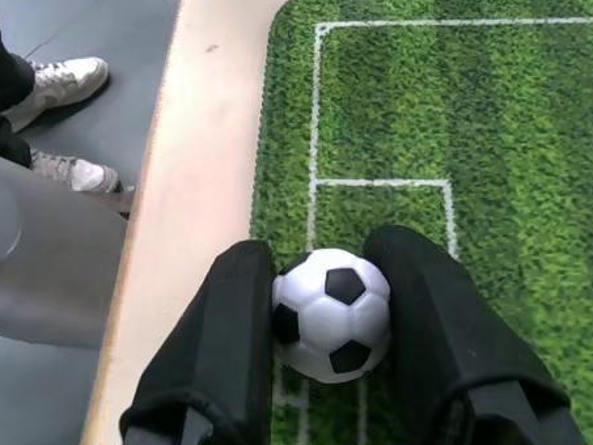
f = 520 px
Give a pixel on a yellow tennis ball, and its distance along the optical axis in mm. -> No yellow tennis ball in view
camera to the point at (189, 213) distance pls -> 121 millimeters
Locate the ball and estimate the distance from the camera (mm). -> (333, 313), 78 millimeters
